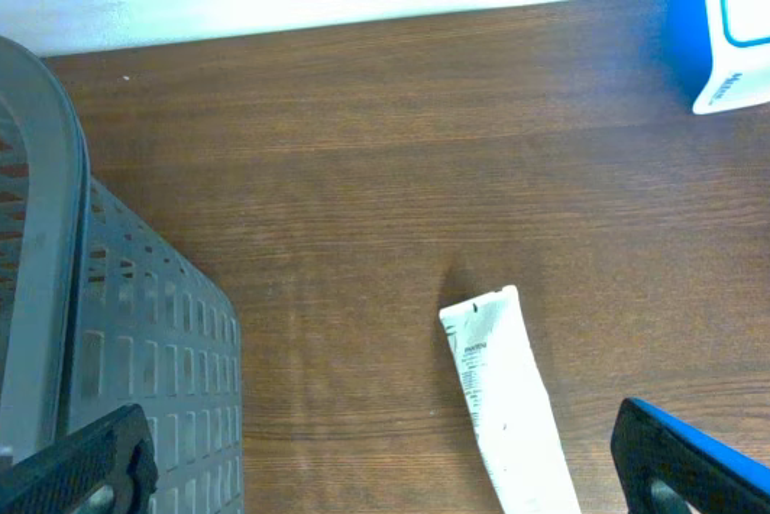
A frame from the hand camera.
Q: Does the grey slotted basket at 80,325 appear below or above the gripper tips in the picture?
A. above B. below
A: A.
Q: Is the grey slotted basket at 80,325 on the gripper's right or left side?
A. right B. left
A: B.
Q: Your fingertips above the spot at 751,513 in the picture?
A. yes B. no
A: A.
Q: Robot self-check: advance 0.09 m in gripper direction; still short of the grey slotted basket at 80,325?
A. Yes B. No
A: B.
